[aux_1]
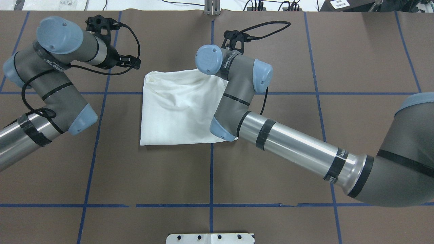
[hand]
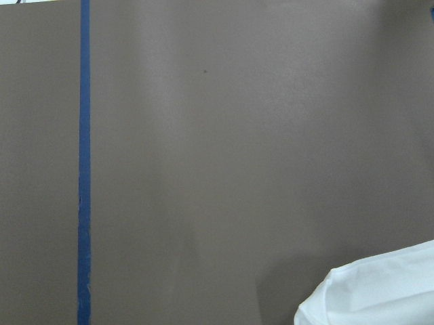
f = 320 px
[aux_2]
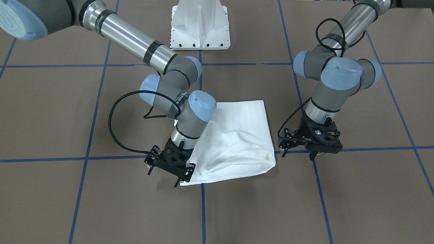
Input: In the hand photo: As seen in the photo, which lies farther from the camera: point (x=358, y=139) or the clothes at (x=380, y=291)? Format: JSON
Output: {"answer": "point (x=358, y=139)"}
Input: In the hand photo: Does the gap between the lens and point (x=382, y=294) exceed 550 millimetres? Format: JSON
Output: {"answer": false}
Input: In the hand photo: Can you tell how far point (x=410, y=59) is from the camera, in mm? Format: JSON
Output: {"answer_mm": 345}
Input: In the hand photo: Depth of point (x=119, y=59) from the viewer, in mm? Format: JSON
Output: {"answer_mm": 327}
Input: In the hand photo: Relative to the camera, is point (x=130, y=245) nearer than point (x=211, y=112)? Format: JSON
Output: {"answer": true}
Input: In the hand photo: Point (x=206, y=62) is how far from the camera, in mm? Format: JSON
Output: {"answer_mm": 332}
